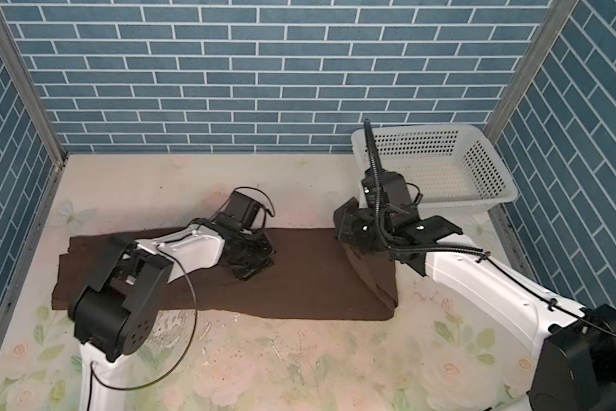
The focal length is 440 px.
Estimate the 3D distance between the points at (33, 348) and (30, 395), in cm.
9.0
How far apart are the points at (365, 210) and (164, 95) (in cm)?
64.0
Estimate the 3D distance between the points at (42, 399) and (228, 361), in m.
0.35
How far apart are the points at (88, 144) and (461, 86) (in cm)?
101.0
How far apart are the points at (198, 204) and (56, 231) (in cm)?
35.0
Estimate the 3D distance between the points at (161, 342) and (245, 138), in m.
0.59
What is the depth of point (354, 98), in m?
1.13
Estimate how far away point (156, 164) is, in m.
1.22
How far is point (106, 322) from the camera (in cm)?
53.1
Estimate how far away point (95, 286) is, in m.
0.55
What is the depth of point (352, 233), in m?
0.79
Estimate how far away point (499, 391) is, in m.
0.84
